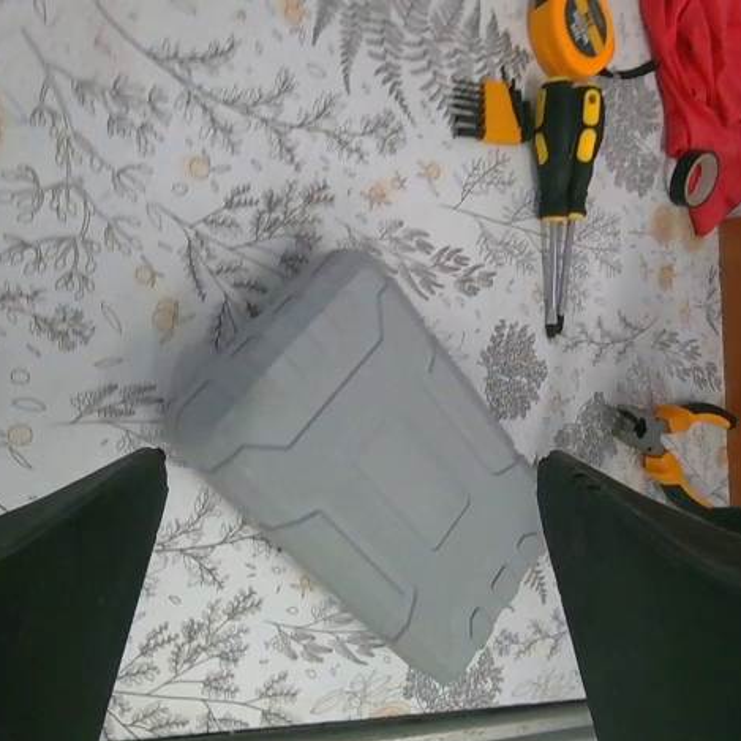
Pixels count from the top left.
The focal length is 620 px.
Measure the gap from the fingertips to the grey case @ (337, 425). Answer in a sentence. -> The gap between the jaw tips and the grey case is about 110 mm.
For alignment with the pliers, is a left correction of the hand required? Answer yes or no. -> No.
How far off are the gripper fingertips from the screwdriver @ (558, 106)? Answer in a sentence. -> From the fingertips, the distance to the screwdriver @ (558, 106) comes to 307 mm.
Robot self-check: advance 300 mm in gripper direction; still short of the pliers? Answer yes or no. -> No.
